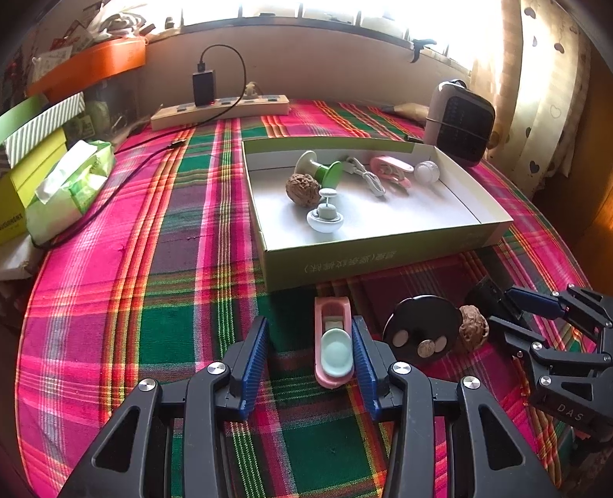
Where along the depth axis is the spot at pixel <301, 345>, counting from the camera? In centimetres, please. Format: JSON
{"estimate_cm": 12.2}
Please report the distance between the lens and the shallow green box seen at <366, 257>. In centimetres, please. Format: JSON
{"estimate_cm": 14.0}
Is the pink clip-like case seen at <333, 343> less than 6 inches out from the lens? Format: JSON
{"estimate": true}
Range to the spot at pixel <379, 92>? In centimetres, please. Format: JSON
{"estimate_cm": 51.1}
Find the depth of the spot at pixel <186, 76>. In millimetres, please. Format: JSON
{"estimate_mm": 399}
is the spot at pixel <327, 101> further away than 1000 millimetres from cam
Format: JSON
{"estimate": false}
